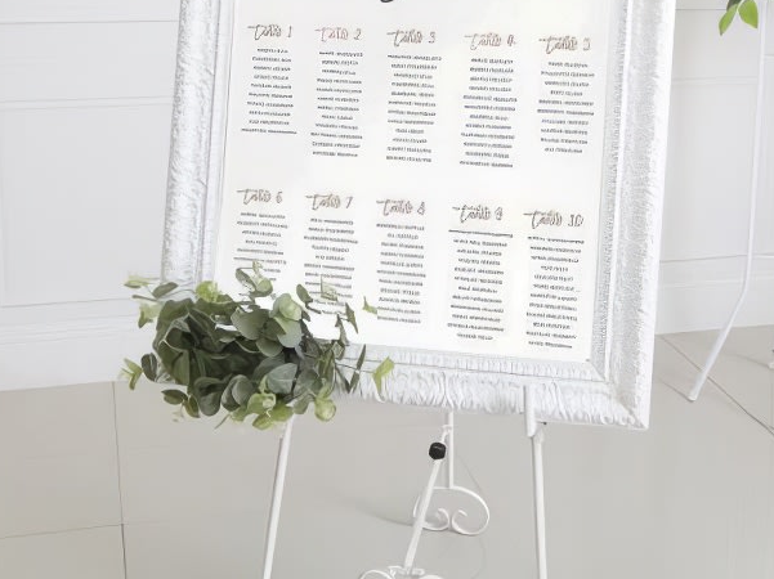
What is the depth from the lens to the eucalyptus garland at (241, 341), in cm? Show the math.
Edge pixels: (125, 363), (390, 374)
Real span across the line of sight: about 38.4 cm
Apparent span = sqrt((390 - 125)^2 + (374 - 363)^2) = 265 px
Focal length: about 1260 px
Distance = focal length * real span / apparent span = 1260 * 38.4 / 265 = 182.6 cm
